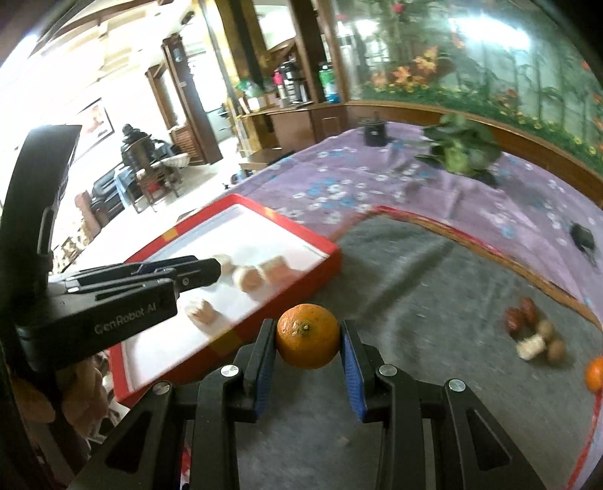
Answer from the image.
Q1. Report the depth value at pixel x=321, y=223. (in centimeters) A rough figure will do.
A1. 31 centimeters

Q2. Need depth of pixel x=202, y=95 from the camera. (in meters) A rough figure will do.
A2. 3.04 meters

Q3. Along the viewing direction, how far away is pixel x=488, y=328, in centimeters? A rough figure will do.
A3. 15 centimeters

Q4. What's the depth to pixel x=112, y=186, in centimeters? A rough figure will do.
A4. 289 centimeters

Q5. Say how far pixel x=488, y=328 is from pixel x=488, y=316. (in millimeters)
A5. 12 millimeters

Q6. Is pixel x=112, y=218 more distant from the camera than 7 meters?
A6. no

